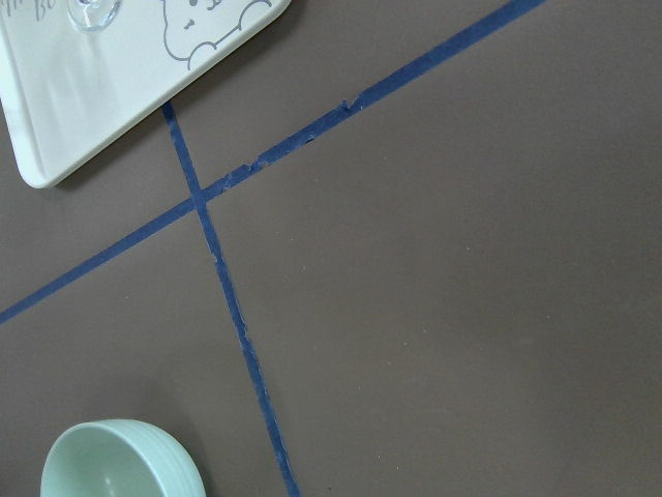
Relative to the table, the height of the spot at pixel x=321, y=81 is 0.000 m.
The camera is 0.266 m above the table.
